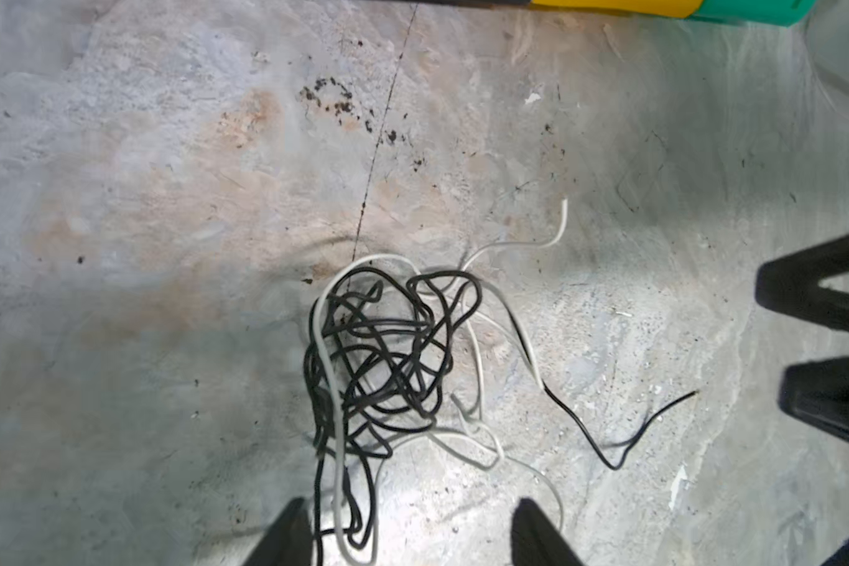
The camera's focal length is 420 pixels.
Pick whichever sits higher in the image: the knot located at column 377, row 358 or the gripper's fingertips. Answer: The knot located at column 377, row 358.
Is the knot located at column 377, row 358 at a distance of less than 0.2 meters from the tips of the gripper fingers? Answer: Yes.
